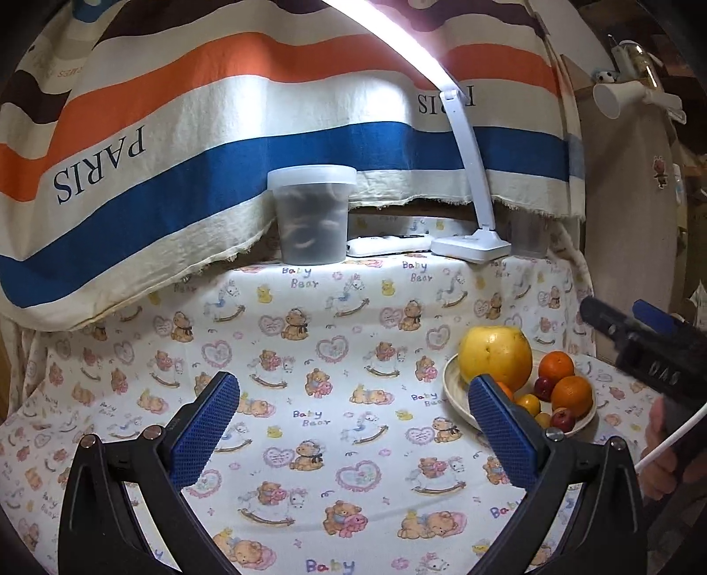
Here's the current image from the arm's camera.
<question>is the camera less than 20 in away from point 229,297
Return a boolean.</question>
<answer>True</answer>
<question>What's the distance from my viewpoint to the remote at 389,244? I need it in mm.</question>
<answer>Around 346 mm.</answer>
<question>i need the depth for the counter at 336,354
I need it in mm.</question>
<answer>Close to 301 mm.</answer>
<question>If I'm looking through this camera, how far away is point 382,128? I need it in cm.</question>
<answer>The camera is 28.9 cm from point 382,128.</answer>
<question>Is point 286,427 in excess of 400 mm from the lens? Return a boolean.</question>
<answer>False</answer>
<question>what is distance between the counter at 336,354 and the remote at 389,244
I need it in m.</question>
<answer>About 0.154 m.</answer>
